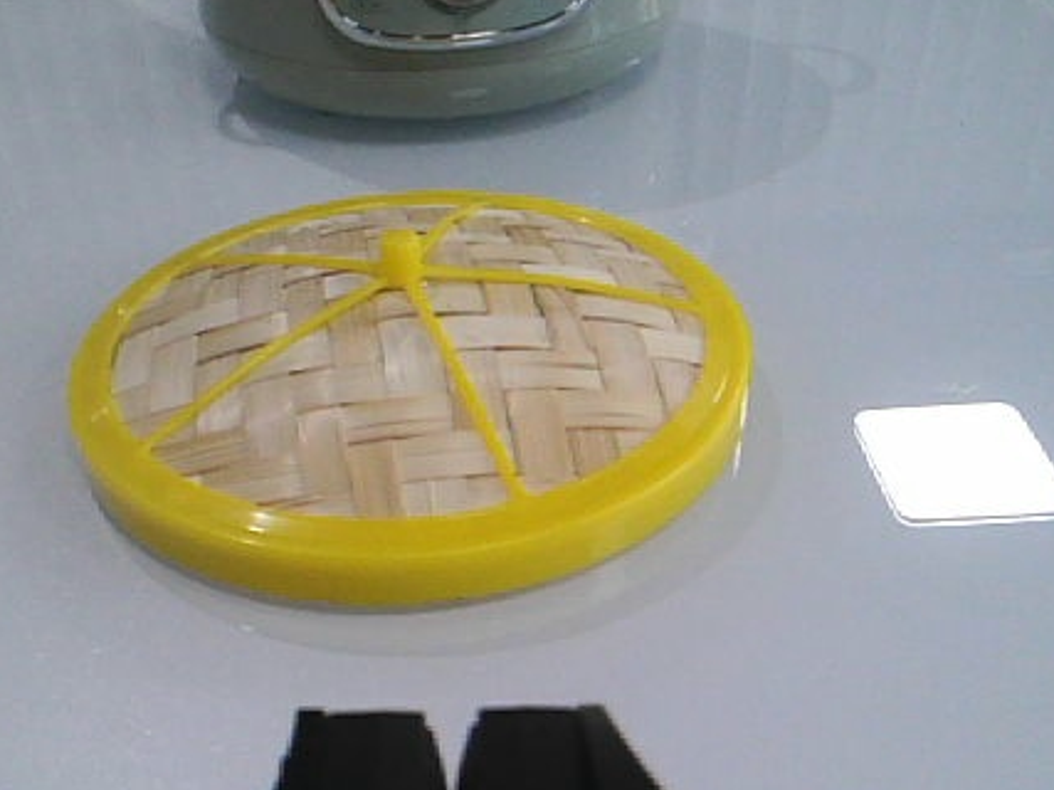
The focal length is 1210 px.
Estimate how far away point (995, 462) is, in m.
0.37
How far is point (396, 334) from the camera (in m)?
0.37
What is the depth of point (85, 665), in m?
0.32
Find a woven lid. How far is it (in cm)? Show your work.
Position in the image: (410, 391)
Edges: (70, 399), (749, 399)
Span in the image = 749 - 70 = 679 px
Real span ≈ 21.0 cm
Distance from the camera = focal length * real span / span in the image = 1210 * 21.0 / 679 = 37.4 cm
